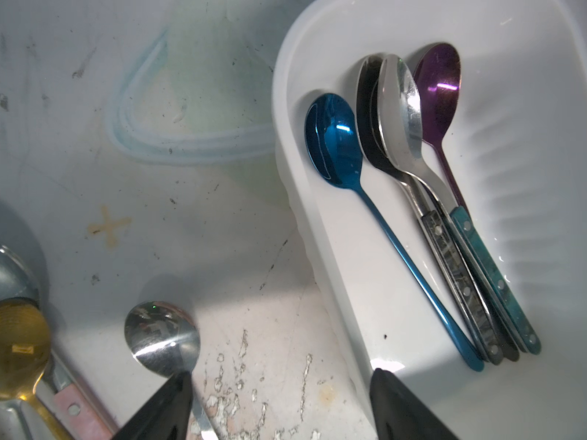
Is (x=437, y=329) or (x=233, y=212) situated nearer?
(x=233, y=212)

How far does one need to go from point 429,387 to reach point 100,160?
255mm

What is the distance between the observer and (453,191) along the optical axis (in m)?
0.181

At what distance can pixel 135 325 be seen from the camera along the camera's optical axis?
0.400 feet

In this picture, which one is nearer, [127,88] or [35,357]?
[35,357]

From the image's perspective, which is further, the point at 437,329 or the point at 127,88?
the point at 437,329

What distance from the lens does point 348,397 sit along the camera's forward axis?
0.538ft

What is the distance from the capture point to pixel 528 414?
0.157m

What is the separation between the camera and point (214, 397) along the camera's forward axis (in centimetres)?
14.7

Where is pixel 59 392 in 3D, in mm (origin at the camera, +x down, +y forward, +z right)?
(87, 123, -126)

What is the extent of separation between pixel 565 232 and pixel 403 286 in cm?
9.6

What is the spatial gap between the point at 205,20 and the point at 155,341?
181 mm

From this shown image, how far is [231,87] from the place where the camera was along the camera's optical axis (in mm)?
158

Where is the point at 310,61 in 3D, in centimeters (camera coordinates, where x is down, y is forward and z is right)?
(-7.2, 12.4, 0.8)

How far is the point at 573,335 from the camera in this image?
162mm

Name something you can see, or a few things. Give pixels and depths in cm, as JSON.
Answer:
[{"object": "silver spoon", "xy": [161, 334], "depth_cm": 12.4}]

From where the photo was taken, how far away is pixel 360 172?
0.560 ft

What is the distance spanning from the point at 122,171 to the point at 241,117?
0.254ft
